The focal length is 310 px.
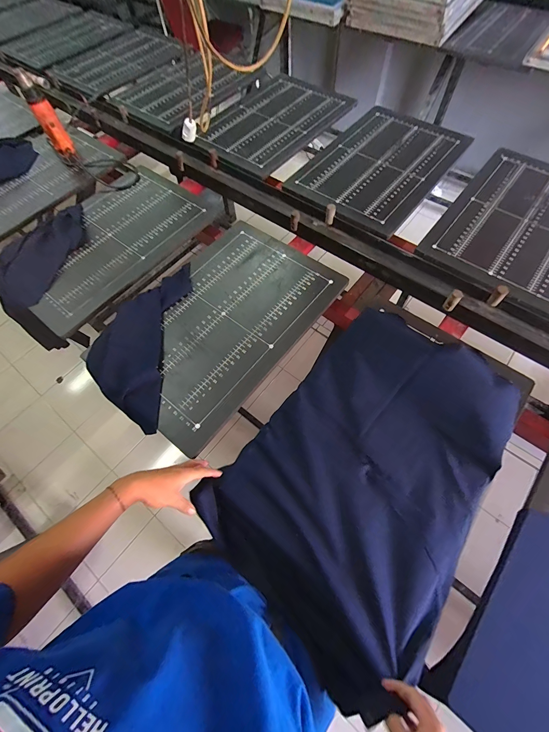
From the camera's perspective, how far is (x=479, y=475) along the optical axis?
0.591m

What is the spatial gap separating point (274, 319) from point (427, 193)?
0.681 meters

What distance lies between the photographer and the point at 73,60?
1616mm

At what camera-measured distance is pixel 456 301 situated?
73.7 centimetres

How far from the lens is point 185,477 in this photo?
553 millimetres

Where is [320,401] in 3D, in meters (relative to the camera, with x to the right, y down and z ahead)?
(0.100, 0.076, 0.663)

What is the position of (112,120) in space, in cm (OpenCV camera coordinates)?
(-67.2, -101.9, 128.4)

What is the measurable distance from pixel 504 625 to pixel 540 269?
2.761ft

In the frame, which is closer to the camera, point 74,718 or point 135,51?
point 74,718

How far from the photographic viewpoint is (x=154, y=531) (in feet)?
4.793

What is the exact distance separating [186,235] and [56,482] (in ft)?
4.902

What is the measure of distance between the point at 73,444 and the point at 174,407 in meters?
1.360

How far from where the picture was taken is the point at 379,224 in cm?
94.2

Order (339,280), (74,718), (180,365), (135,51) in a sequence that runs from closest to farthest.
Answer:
(74,718) < (180,365) < (339,280) < (135,51)

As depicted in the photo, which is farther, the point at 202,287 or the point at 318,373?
the point at 202,287

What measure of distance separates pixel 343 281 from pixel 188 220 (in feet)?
1.836

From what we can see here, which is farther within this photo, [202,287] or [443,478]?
[202,287]

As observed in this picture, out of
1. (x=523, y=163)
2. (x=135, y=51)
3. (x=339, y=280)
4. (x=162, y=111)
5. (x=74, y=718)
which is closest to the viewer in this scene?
(x=74, y=718)

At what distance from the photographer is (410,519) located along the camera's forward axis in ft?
1.856

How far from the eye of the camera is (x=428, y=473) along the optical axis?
60.8 centimetres

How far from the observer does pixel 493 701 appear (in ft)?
1.582

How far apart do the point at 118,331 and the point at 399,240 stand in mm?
847

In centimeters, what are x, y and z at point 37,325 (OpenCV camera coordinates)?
(-71.3, -12.1, 92.9)
